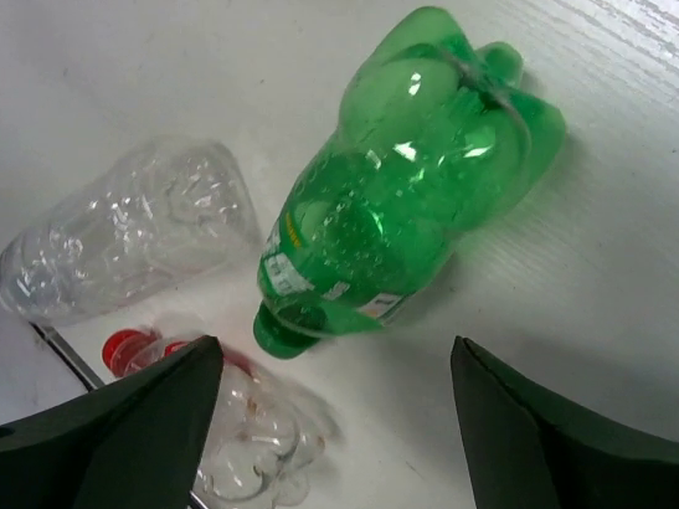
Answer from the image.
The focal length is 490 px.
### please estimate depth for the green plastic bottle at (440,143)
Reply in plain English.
The camera is separated from the green plastic bottle at (440,143) by 12.4 cm.

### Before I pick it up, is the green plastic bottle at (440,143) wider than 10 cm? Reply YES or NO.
NO.

